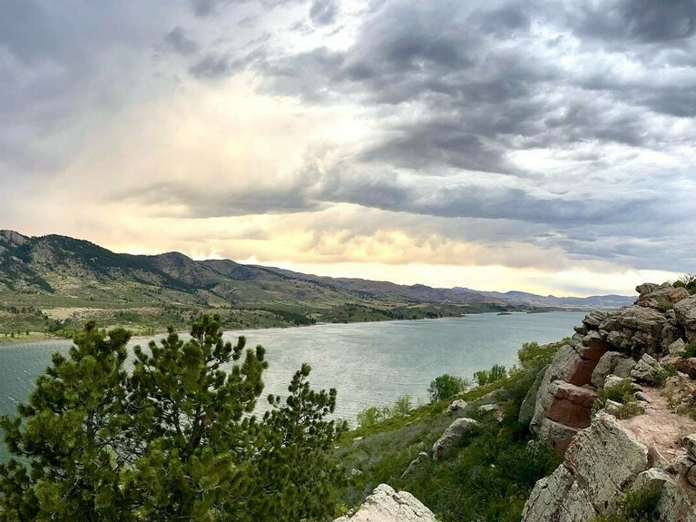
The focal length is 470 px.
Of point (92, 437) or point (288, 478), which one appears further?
point (288, 478)

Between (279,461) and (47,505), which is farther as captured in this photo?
(279,461)

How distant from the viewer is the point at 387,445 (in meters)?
50.9

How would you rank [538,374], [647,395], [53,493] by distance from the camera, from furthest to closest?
[538,374], [647,395], [53,493]

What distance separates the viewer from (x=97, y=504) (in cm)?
1322

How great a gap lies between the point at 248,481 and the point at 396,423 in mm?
58484

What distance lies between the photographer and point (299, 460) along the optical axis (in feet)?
69.8

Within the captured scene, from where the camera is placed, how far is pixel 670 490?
1250 centimetres

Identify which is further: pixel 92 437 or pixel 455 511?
pixel 455 511

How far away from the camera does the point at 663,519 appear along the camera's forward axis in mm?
12270

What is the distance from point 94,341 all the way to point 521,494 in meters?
21.3

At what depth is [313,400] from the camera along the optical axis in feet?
74.6

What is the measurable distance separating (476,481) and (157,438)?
1900 centimetres

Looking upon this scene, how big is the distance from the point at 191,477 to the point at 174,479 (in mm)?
493

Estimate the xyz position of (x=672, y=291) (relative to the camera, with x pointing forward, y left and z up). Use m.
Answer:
(30.88, -21.43, -2.04)

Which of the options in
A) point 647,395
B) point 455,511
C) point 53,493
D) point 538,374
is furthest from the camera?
point 538,374

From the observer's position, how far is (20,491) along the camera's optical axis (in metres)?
14.8

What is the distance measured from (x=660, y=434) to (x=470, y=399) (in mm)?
51302

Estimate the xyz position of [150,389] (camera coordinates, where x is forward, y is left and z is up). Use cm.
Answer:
(1682, 694, -450)

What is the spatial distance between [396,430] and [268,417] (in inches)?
1540

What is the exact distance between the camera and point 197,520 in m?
13.2

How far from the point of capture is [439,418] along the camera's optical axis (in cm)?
5233

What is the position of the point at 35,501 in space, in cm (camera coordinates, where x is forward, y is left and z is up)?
(1418, 920, -709)
